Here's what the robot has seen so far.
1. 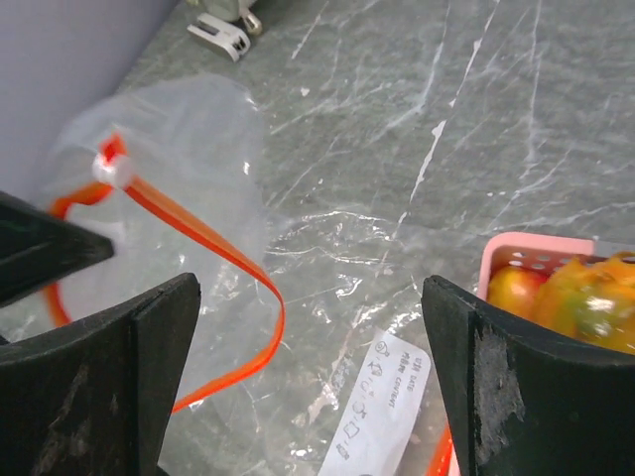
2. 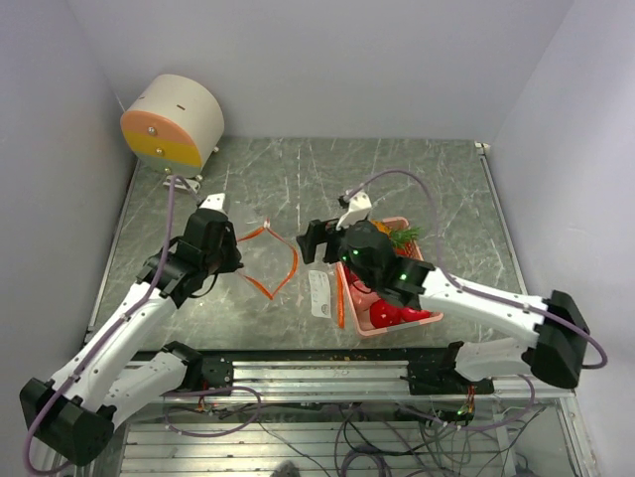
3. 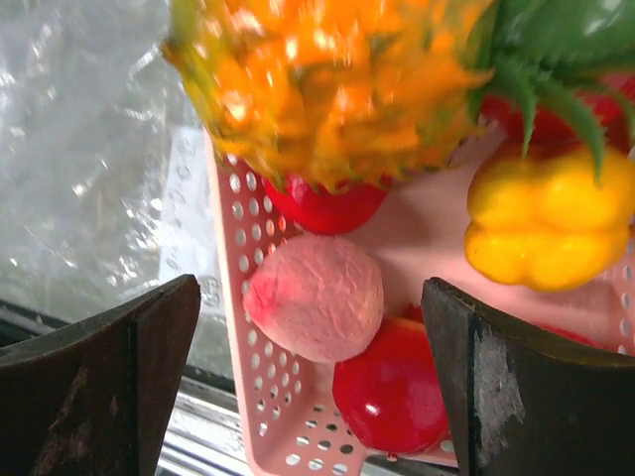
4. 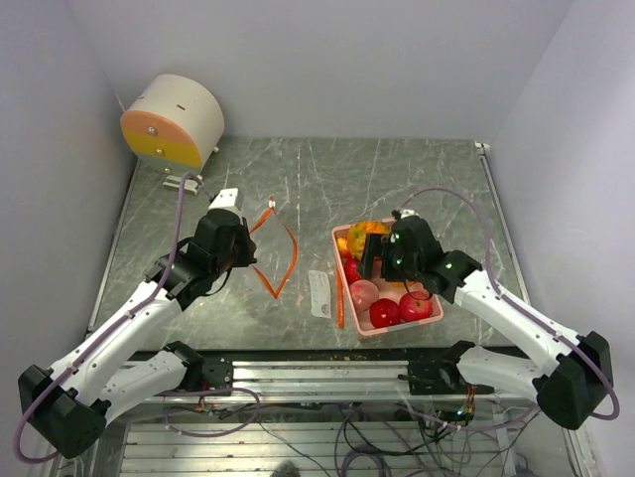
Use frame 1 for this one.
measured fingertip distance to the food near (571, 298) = 0.127 m
